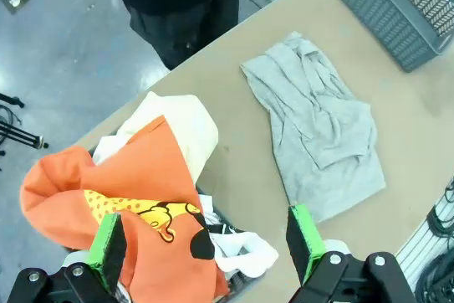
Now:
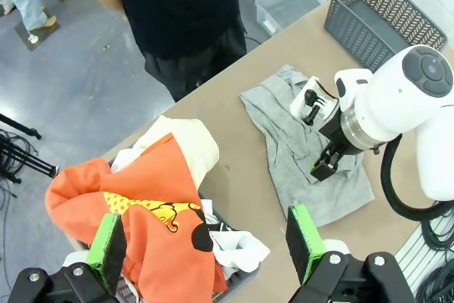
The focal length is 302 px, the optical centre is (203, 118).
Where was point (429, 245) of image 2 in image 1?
[432, 231]
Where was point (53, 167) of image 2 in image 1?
[36, 138]
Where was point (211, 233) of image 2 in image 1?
[212, 235]
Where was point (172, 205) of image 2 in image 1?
[166, 207]
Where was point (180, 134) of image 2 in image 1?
[173, 116]
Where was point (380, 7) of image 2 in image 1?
out of view
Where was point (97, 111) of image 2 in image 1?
[82, 75]
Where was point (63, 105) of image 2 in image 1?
[46, 70]
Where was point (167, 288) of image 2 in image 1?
[163, 299]
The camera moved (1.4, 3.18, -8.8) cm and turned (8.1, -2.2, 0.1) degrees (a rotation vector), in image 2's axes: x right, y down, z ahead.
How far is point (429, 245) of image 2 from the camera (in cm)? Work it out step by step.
Match in image 1: (432, 231)
Lens distortion: too large to triangulate
Depth by eye ≈ 64.3 cm
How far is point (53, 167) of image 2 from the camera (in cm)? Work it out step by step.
Match in image 1: (36, 138)
Lens distortion: too large to triangulate
Depth by eye ≈ 143.7 cm
